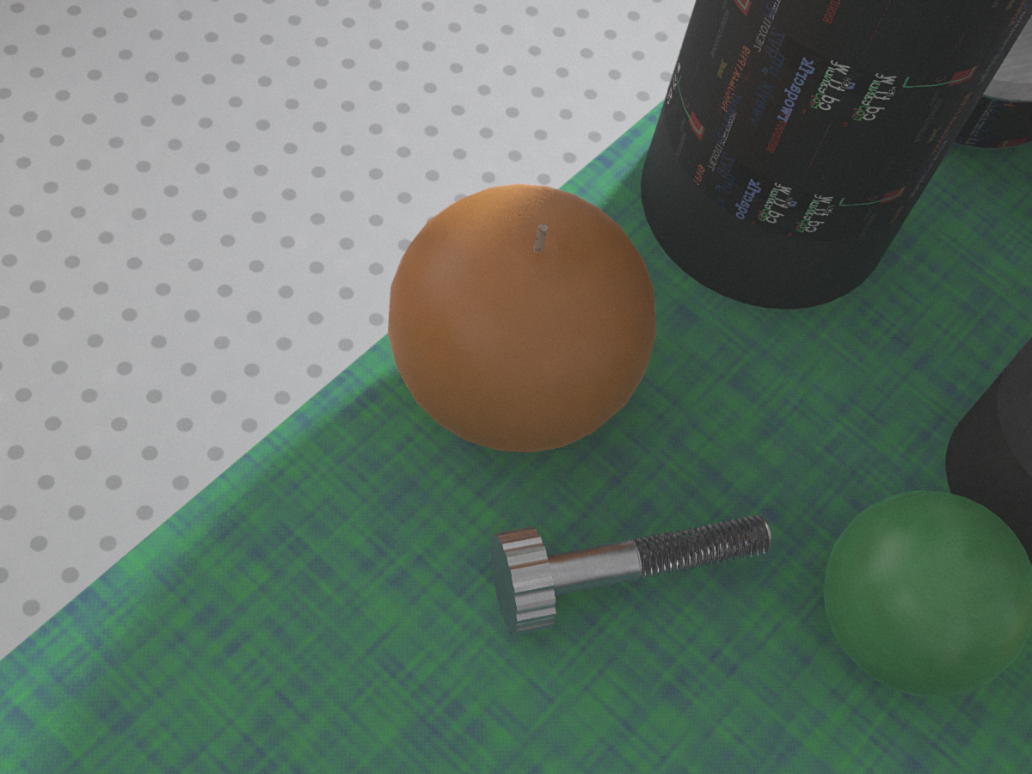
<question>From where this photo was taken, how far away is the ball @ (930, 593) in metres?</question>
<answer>0.37 m</answer>
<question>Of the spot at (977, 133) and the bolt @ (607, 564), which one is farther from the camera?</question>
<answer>The spot at (977, 133)</answer>
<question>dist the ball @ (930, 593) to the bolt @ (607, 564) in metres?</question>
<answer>0.09 m</answer>
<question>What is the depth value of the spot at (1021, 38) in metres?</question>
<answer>0.49 m</answer>
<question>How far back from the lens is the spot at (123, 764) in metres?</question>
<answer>0.37 m</answer>
